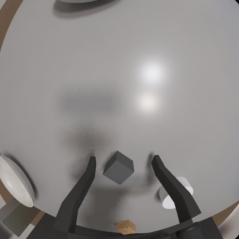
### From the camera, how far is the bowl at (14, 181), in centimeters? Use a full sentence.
Measured from the camera, the bowl at (14, 181) is 16.7 centimeters away.

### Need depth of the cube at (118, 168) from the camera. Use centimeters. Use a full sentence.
Along the camera's viewing axis, the cube at (118, 168) is 11.7 centimeters out.

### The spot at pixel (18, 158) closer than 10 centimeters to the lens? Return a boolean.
false

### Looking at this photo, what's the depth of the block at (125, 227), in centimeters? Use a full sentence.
The block at (125, 227) sits 14.9 centimeters from the camera.

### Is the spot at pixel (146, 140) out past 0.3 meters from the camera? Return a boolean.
false

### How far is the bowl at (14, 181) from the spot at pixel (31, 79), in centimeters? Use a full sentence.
The direct distance between the bowl at (14, 181) and the spot at pixel (31, 79) works out to 29.5 centimeters.

